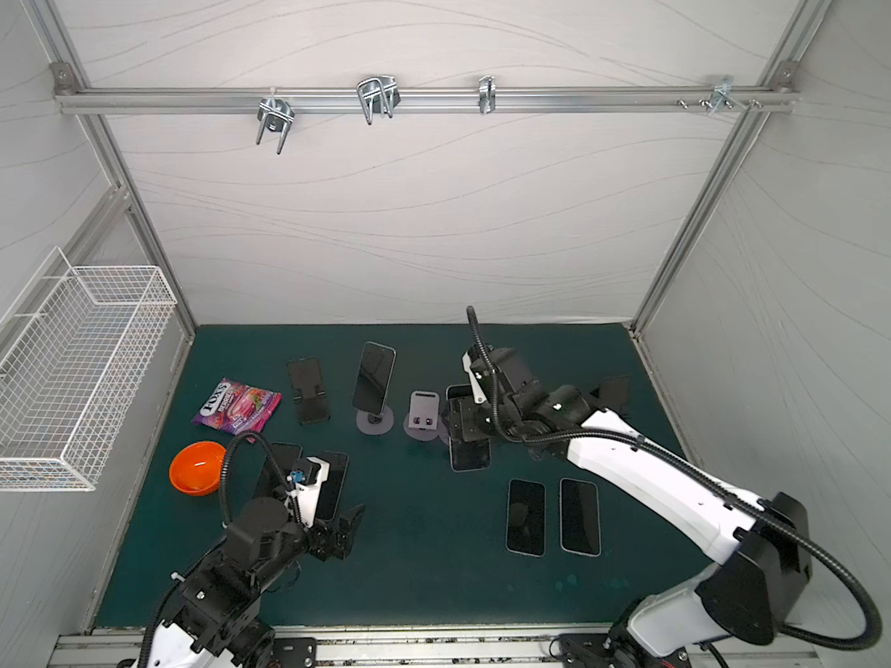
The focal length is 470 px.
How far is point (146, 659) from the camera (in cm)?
50.0
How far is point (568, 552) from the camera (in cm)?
87.5
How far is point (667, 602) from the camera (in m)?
0.586
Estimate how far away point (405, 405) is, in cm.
99.8
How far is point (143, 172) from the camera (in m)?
0.947
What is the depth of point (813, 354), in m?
0.764
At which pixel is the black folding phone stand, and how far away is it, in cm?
(306, 375), 102.2 cm
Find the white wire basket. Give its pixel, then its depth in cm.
(59, 377), 72.4 cm
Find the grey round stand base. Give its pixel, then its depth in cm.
(370, 422), 105.4 cm
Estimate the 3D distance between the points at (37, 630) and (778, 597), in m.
0.972
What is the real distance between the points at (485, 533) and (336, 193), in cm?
73.8
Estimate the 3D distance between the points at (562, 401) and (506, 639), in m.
0.465
